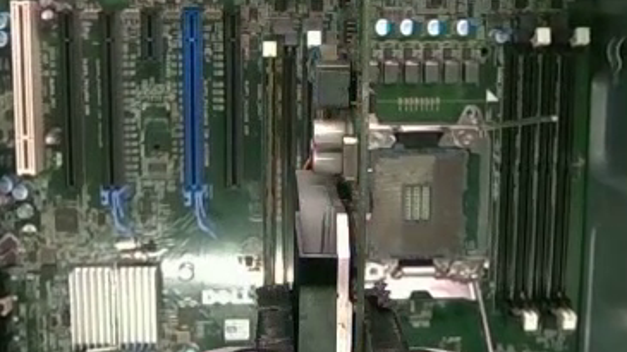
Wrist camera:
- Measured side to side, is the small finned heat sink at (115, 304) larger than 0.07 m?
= no
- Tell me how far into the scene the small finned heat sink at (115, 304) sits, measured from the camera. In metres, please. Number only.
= 0.350
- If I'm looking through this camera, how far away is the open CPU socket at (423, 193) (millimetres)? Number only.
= 353
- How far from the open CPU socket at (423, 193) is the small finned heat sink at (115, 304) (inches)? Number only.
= 6.7
